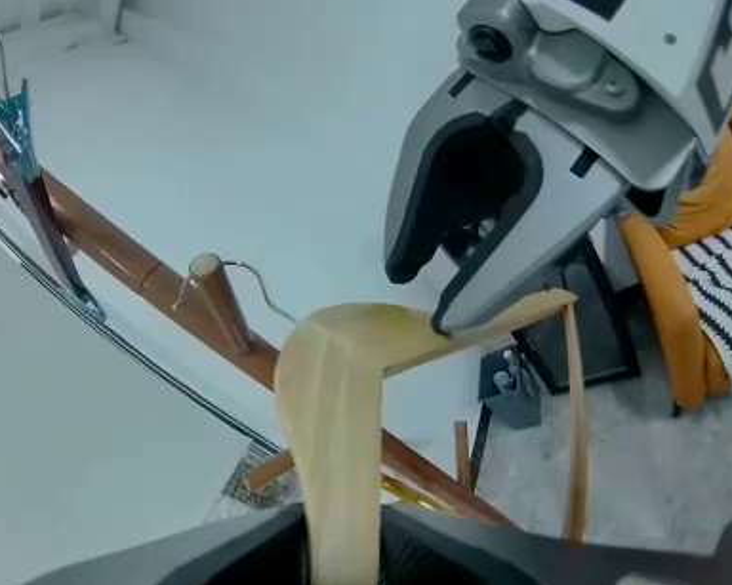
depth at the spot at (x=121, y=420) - 59.2 cm.
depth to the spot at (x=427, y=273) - 139.8 cm.
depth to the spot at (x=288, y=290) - 92.9 cm.
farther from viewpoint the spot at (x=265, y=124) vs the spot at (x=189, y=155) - The spot at (x=265, y=124).
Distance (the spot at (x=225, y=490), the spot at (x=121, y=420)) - 39.8 cm.
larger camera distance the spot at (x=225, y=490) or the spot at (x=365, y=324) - The spot at (x=225, y=490).
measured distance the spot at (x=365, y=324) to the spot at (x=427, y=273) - 129.5 cm.
